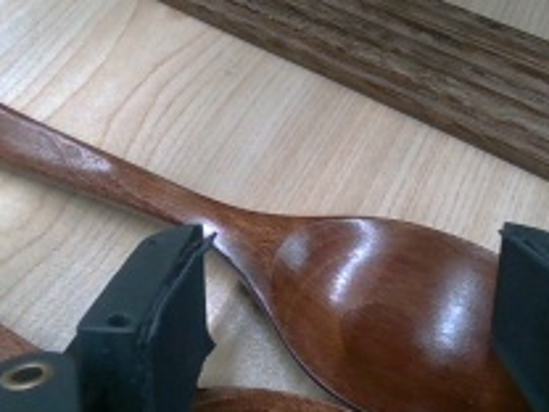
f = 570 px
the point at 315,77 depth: 6.1 inches
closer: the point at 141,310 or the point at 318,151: the point at 141,310
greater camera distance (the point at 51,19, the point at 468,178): the point at 51,19
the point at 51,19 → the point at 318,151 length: 3.3 inches
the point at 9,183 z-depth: 5.3 inches
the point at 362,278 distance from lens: 3.9 inches
